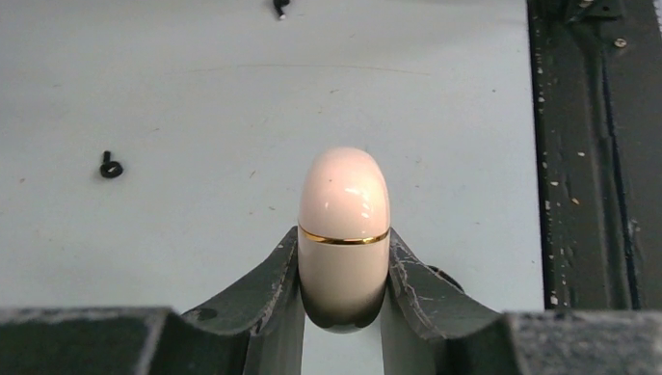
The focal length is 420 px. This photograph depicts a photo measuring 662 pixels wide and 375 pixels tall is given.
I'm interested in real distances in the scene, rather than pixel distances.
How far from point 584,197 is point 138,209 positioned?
0.37 m

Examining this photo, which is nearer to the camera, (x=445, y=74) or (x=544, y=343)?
(x=544, y=343)

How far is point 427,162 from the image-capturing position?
35.4cm

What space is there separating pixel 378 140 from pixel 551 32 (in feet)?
0.68

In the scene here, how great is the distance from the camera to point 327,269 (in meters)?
0.09

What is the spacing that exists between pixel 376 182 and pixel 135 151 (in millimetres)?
345

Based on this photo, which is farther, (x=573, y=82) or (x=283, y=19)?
(x=283, y=19)

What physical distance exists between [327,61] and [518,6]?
206 mm

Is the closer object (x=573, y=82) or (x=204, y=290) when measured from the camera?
(x=204, y=290)

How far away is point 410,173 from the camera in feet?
1.15

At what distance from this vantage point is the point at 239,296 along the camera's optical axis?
8.7 centimetres

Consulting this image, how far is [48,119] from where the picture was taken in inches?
16.22

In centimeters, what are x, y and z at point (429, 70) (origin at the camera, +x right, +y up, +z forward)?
(9.5, 11.2, 39.2)

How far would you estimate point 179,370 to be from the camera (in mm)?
46

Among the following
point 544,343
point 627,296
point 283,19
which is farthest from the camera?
point 283,19

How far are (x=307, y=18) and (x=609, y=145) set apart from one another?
31.1 centimetres

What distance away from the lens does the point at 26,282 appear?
34.6 cm

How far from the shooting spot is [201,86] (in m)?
0.41

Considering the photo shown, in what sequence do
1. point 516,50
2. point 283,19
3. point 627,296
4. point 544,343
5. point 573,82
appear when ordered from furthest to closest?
point 283,19, point 516,50, point 573,82, point 627,296, point 544,343

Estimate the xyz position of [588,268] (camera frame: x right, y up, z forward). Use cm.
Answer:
(19.5, -6.1, 30.3)

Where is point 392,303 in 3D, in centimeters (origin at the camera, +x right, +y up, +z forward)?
(1.5, -2.7, 9.8)

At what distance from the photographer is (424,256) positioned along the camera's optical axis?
0.32m

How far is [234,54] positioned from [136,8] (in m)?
0.14
